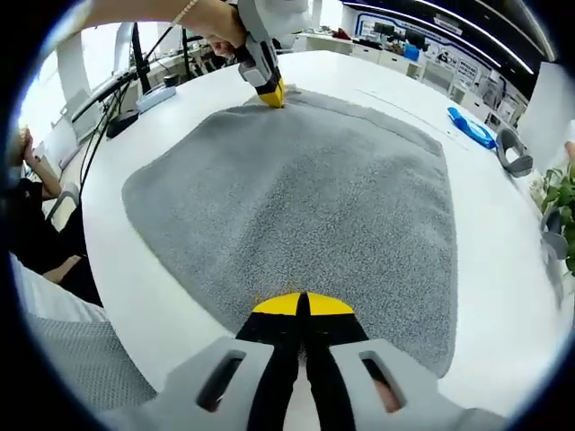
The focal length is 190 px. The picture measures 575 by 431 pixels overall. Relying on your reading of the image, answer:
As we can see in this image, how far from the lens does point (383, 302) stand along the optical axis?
0.388 ft

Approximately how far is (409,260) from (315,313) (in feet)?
0.342

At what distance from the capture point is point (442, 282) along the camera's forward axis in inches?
4.92

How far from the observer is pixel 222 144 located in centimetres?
20.6

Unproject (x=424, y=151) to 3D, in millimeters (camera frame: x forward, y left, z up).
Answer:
(237, -195, 91)

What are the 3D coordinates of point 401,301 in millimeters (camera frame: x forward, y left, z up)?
(118, -79, -70)

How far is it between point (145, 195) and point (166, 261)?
3.67 inches

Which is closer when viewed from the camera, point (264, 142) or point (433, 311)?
point (433, 311)

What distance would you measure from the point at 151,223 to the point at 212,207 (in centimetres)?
7.0

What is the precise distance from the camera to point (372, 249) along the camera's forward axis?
0.466ft

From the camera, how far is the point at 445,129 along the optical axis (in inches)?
12.26

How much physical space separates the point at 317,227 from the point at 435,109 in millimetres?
557

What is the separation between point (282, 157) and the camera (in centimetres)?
19.5

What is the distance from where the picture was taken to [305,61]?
52.9 cm

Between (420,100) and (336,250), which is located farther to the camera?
(420,100)

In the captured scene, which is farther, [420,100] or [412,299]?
[420,100]

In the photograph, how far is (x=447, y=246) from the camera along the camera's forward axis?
14.6cm

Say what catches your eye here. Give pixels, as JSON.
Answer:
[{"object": "blue packet", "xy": [471, 127]}, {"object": "seated person", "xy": [36, 242]}]
